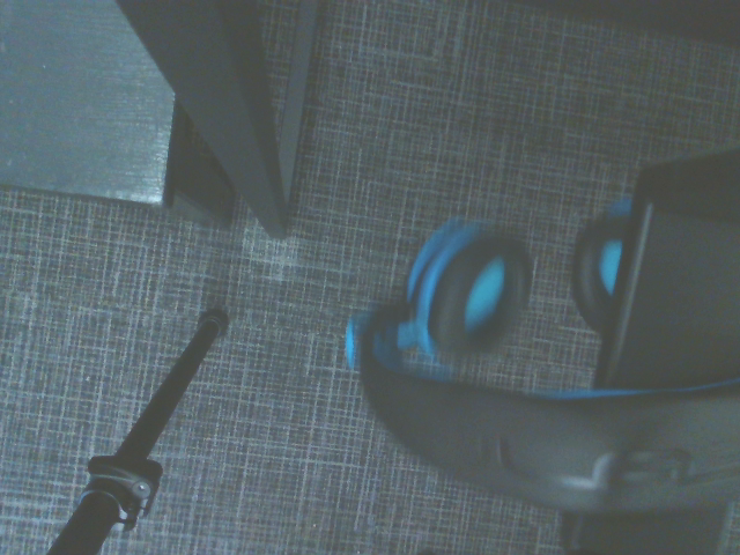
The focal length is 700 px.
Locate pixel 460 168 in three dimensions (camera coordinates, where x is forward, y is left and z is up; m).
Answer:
(0.833, -0.106, 0.122)

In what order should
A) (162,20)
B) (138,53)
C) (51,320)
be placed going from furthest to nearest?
1. (51,320)
2. (138,53)
3. (162,20)

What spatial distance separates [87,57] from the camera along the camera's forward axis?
0.330 meters

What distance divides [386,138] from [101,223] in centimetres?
34.1

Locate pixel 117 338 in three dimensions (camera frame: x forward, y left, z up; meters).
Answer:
(0.807, 0.291, -0.077)

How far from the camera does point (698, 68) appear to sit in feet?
2.820

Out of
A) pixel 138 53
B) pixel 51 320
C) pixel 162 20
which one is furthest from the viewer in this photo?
pixel 51 320

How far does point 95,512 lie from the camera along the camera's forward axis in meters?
0.411

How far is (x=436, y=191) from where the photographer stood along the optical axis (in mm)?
831

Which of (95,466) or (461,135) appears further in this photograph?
(461,135)

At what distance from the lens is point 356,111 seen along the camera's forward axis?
2.694 feet

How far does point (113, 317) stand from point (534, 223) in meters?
0.503

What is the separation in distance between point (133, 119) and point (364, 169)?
503 millimetres

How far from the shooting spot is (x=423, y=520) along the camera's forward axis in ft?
2.764

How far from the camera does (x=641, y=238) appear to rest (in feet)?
0.539

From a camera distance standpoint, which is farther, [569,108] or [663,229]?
[569,108]

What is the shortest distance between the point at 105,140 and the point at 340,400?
0.546 m

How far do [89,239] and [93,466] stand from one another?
42.0 centimetres

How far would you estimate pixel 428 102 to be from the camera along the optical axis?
828mm

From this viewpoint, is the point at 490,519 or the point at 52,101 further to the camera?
the point at 490,519

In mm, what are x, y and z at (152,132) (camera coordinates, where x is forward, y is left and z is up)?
(335, 104, 66)

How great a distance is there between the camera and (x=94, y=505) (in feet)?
1.365

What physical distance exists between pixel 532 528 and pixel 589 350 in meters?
0.227
